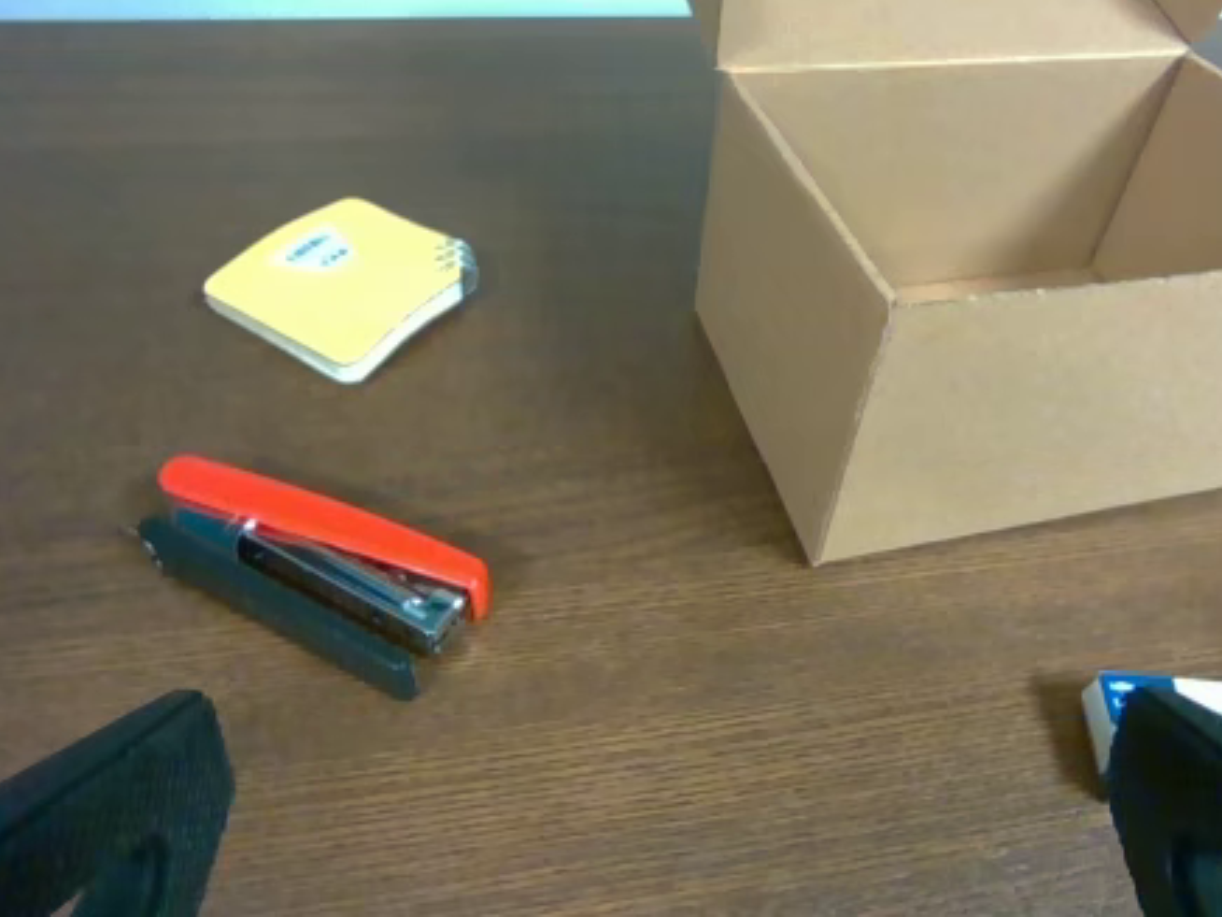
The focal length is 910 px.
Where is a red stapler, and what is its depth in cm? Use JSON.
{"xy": [346, 579], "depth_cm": 24.9}
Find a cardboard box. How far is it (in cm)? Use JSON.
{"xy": [1044, 343], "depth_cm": 24.0}
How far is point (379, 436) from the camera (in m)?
0.31
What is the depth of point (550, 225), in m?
0.41
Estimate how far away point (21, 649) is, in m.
0.24
